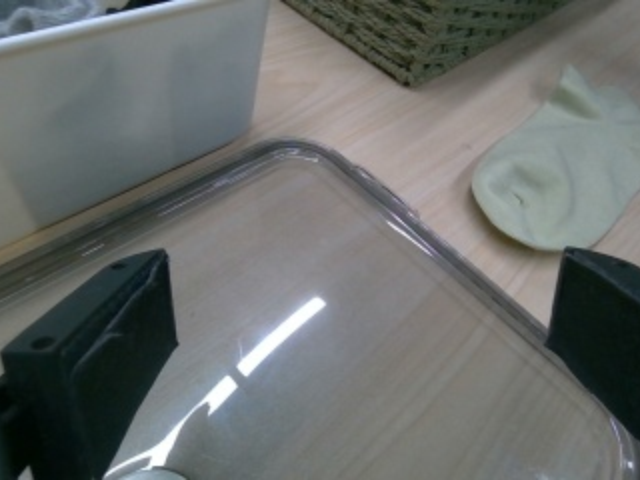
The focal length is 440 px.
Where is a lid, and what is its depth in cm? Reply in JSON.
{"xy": [359, 367], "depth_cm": 15.6}
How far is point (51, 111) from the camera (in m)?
0.13
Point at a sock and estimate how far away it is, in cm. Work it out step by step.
Location: (559, 175)
Edges: (526, 121), (622, 211)
Size in pixels = sqrt((622 - 526)^2 + (211 - 121)^2) = 132 px
Actual size: about 7.6 cm
Distance from the camera = focal length * actual size / size in pixels = 440 * 7.6 / 132 = 25.3 cm
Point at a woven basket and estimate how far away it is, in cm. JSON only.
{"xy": [415, 35], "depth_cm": 24.5}
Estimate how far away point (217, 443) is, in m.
0.13
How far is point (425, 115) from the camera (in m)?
0.25
